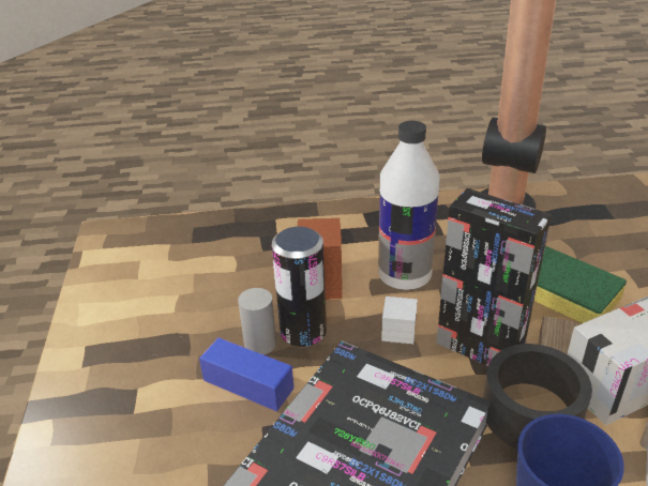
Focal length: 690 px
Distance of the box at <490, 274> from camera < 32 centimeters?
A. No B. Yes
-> A
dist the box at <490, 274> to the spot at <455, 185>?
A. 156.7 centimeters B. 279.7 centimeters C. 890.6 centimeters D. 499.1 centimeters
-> A
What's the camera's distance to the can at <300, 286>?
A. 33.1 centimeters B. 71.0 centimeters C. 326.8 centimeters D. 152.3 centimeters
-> B
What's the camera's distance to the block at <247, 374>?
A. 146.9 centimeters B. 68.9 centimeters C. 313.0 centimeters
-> B
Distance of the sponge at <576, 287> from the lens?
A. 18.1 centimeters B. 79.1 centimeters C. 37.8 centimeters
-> B
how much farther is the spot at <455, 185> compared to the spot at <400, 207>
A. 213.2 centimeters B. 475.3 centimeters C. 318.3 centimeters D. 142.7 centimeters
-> D
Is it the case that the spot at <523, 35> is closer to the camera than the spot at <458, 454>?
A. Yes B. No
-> B
